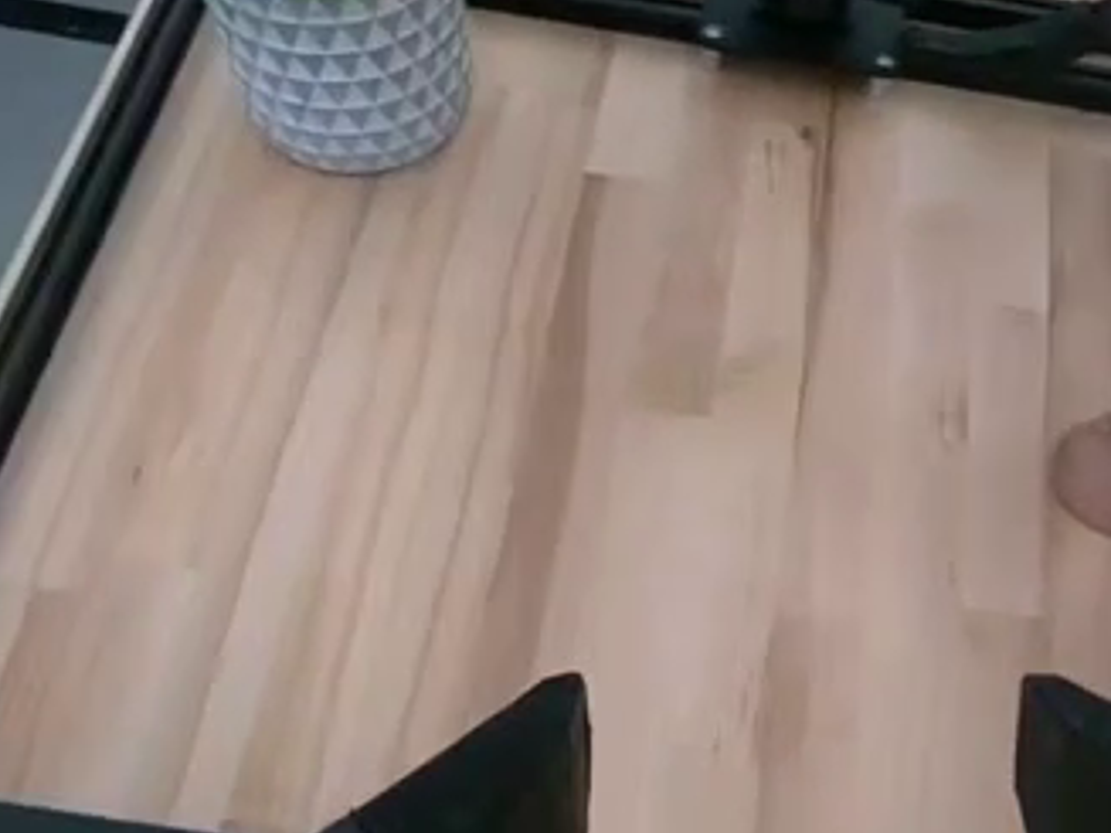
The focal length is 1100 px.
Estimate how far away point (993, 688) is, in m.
0.539
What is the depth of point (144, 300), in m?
0.580
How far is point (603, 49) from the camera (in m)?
0.685
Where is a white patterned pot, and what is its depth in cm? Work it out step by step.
Position in the image: (344, 52)
Edge pixels: (247, 87), (465, 33)
Apparent span = sqrt((465 - 247)^2 + (87 - 33)^2) = 225 px
Actual span: about 11.7 cm
Distance = focal length * actual span / apparent span = 1100 * 11.7 / 225 = 57.2 cm
